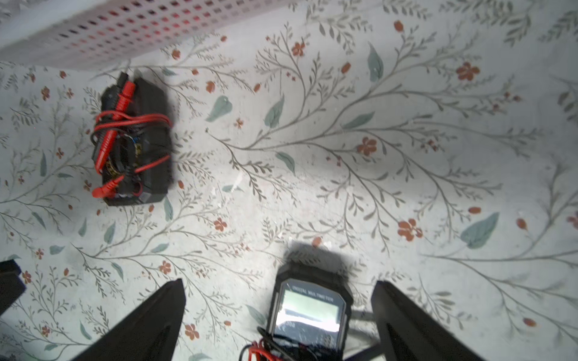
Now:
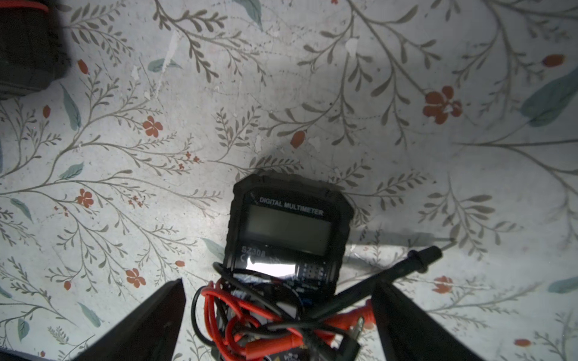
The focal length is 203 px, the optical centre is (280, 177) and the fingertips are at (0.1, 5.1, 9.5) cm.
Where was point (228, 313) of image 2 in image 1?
out of view
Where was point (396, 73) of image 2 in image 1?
[378, 208]
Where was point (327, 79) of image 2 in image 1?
[335, 207]
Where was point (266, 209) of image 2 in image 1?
[296, 294]
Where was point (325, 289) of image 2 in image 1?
[336, 355]
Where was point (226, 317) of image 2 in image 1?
out of view
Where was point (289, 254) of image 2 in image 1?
[311, 327]
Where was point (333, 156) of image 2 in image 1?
[340, 255]
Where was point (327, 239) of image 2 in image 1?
[336, 318]
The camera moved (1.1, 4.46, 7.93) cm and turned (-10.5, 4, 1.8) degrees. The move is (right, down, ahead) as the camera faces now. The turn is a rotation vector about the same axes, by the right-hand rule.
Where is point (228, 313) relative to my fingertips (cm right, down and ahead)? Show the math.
Same point in image 1: out of view, so can't triangulate
Depth ≈ 12.1 cm
Right of the camera ≈ -3.1 cm
Down from the camera ≈ 7.6 cm
From the fingertips = (right, down, depth) - fingertips = (-3.1, 7.6, 12.1) - (0.1, 5.1, 9.5) = (-3.2, 2.5, 2.6) cm
Between the fingers? no
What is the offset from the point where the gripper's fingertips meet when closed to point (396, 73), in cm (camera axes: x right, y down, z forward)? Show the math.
Same point in image 1: (378, 208)
Lens distortion: small, but non-square pixels can throw off triangulation
Depth ≈ 11.8 cm
Right of the camera ≈ 6.7 cm
Down from the camera ≈ -5.6 cm
From the fingertips = (right, down, depth) - fingertips = (6.7, -5.6, 11.8) - (0.1, 5.1, 9.5) = (6.6, -10.7, 2.3) cm
Between the fingers? no
